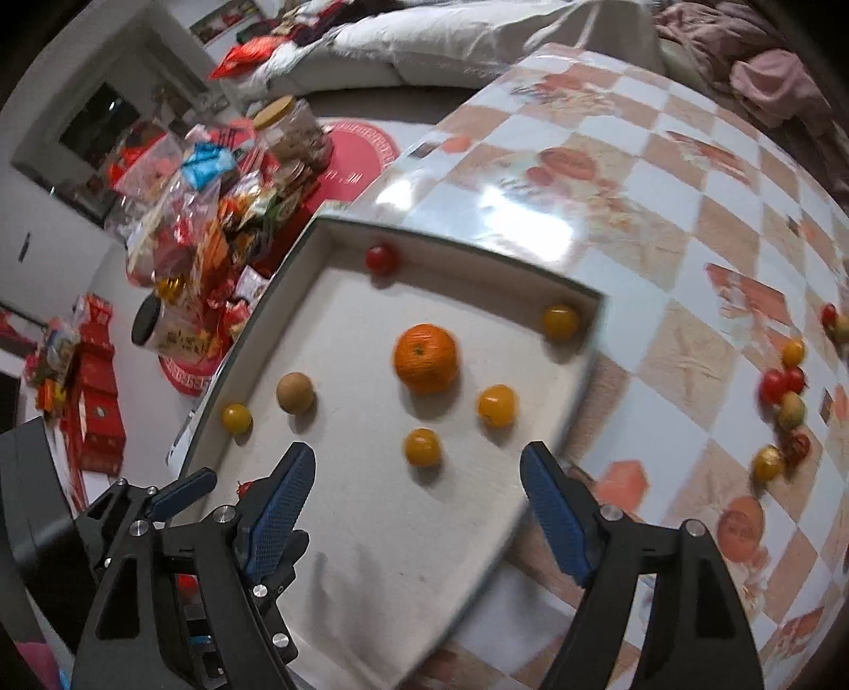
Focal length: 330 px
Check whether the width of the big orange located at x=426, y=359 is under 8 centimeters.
Yep.
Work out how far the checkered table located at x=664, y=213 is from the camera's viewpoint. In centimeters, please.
17.4
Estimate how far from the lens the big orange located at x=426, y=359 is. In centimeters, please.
16.4
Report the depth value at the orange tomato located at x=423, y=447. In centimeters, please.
16.0
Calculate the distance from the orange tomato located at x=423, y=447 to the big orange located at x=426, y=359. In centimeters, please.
4.5
